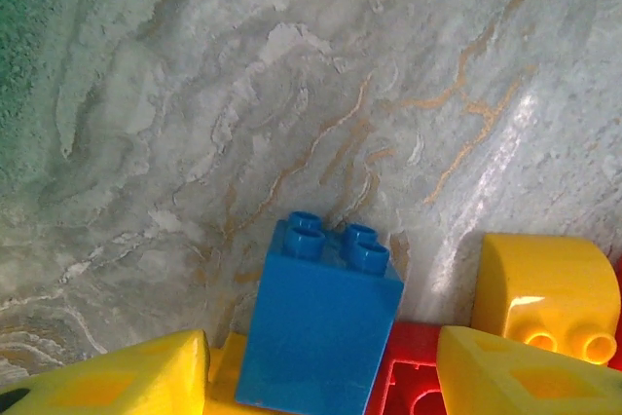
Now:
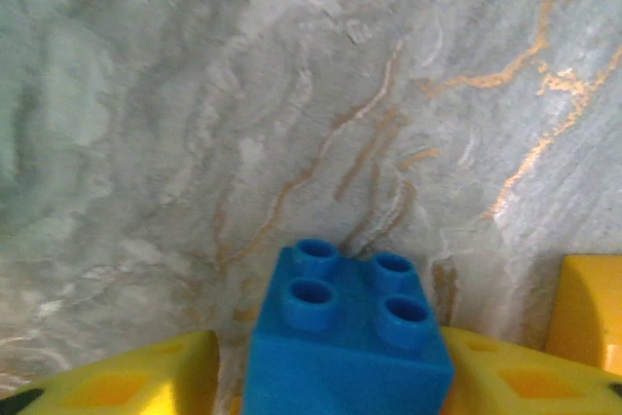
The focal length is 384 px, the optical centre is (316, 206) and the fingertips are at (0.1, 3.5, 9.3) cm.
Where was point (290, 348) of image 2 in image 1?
[295, 265]
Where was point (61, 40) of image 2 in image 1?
[127, 55]
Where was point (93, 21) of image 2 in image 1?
[153, 44]
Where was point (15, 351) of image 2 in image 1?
[38, 309]
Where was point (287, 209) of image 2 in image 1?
[284, 190]
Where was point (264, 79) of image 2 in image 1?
[274, 93]
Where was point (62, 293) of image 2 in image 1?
[91, 256]
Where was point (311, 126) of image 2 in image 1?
[305, 128]
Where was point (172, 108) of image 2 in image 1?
[204, 109]
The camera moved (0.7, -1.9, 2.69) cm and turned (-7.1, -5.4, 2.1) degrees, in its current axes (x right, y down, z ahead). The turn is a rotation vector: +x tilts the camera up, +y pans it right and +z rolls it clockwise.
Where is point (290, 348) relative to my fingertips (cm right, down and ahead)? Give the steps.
In image 1: (295, 265)
Lens distortion: small
Corrected for the turn = (295, 265) rotated by (7.1, 5.4, -2.1) degrees = (333, 217)
Disparity in y = 217 − 348 = -131 px
Pixels from centre = 217 − 206 = 11 px
Depth = (focal length × move down − pixels from centre × move ahead) / disparity = (384 × (-1.9) − 11 × 2.69) / (-131) = (-729.6 − 29.59) / (-131) = -759.19 / (-131) = 5.8 cm
Right of the camera = (x − centre x) × depth / focal length = (290 − 316) × 5.8 / 384 = -0.4 cm
Down from the camera = (y − centre y) × depth / focal length = (348 − 206) × 5.8 / 384 = 2.1 cm
Offset = (right, down, depth) − fingertips = (-0.4, 2.1, 5.8) − (0.1, 3.5, 9.3) = (-0.5, -1.4, -3.5) cm
Between the fingers? no
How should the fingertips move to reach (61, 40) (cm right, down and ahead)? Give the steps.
In image 1: (127, 55)
Lens distortion: small
Corrected for the turn = (127, 55) rotated by (7.1, 5.4, -2.1) degrees = (155, 12)
Disparity in x = 155 − 61 = 94 px
Pixels from centre = 155 − 316 = -161 px
Depth = (focal length × move right − pixels from centre × move ahead) / disparity = (384 × 0.7 − (-161) × 2.69) / 94 = (268.8 − (-433.09)) / 94 = 701.89 / 94 = 7.5 cm
Right of the camera = (x − centre x) × depth / focal length = (61 − 316) × 7.5 / 384 = -5.0 cm
Down from the camera = (y − centre y) × depth / focal length = (40 − 206) × 7.5 / 384 = -3.2 cm
Offset = (right, down, depth) − fingertips = (-5.0, -3.2, 7.5) − (0.1, 3.5, 9.3) = (-5.1, -6.7, -1.8) cm
Between the fingers? no
